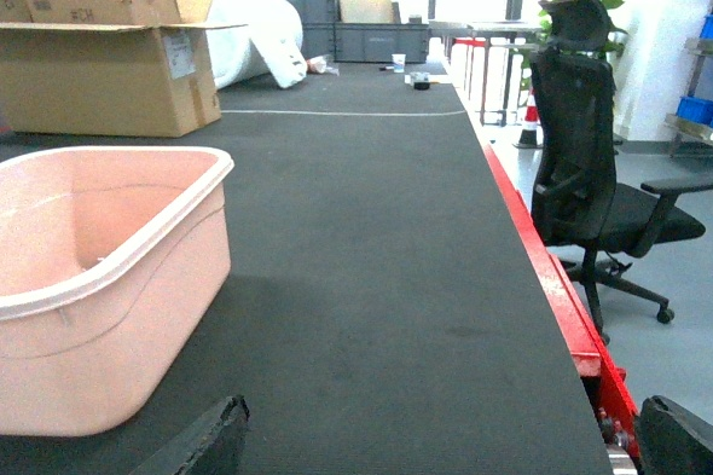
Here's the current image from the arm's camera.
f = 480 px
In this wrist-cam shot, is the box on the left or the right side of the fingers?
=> Left.
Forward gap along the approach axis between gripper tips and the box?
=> ~197 mm.
